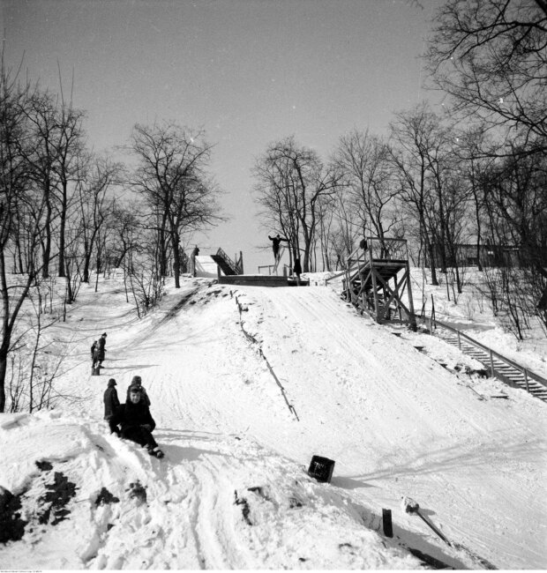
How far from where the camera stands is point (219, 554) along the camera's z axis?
154 inches

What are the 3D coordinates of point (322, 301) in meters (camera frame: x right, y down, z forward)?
(2.60, 0.82, 18.78)

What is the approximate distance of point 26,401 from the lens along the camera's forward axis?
10.8 metres

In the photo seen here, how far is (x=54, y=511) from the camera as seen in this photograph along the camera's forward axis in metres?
4.26

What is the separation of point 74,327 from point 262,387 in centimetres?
1251

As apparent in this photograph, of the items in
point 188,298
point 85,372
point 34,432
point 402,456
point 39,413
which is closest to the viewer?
point 34,432

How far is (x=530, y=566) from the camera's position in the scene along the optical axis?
511cm

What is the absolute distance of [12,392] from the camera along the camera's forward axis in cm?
1141

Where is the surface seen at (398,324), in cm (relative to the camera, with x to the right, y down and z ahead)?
(616, 189, 1747)

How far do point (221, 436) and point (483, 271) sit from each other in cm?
2551

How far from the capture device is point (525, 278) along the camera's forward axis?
1566 centimetres

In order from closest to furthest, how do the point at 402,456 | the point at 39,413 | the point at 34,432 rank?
the point at 34,432 → the point at 39,413 → the point at 402,456

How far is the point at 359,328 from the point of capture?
15.8m

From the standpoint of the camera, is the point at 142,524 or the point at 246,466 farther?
the point at 246,466

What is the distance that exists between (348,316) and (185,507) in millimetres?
13557

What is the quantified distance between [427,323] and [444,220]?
12.3 meters

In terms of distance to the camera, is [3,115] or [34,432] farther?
[3,115]

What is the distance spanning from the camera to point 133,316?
21016mm

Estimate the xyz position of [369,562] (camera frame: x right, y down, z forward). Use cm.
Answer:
(101, 293, 375)

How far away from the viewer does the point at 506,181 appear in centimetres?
659

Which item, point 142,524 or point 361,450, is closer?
point 142,524

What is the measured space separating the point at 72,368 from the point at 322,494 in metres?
12.0

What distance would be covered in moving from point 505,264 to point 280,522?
59.3ft
